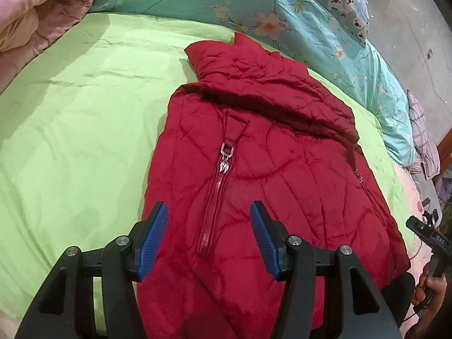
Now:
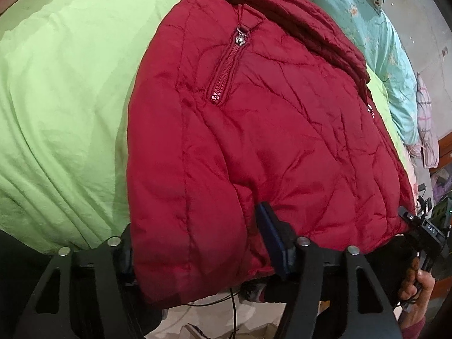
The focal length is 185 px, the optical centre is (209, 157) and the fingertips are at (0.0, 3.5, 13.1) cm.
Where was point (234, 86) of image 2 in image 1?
[218, 232]
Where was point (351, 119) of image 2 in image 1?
[333, 207]
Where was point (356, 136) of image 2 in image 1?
[336, 225]
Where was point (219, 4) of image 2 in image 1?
[203, 117]
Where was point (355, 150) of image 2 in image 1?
[334, 238]
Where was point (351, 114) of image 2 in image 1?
[333, 201]
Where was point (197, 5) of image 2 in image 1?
[182, 131]
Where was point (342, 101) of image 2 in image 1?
[325, 190]
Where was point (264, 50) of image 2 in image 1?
[247, 169]
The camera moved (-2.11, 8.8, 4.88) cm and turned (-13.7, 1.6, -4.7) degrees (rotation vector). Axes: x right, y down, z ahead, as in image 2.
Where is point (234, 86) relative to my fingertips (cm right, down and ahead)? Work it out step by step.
Match in image 1: (218, 232)
Lens distortion: too large to triangulate
Depth by eye ≈ 13.7 cm
Right of the camera ≈ 2.0 cm
Down from the camera ≈ -5.6 cm
From the fingertips = (right, down, depth) - fingertips = (2.0, -5.6, 13.7) - (0.0, 3.5, 13.1) = (2.0, -9.1, 0.6) cm
Between the fingers? no
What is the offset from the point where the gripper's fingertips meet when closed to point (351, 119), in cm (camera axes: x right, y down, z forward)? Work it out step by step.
Match in image 1: (333, 207)
Lens distortion: too large to triangulate
Depth by eye ≈ 20.1 cm
Right of the camera ≈ 20.3 cm
Down from the camera ≈ -5.4 cm
From the fingertips = (right, down, depth) - fingertips = (20.3, -5.4, 20.1) - (0.0, 3.5, 13.1) = (20.3, -8.9, 7.0) cm
Between the fingers? no
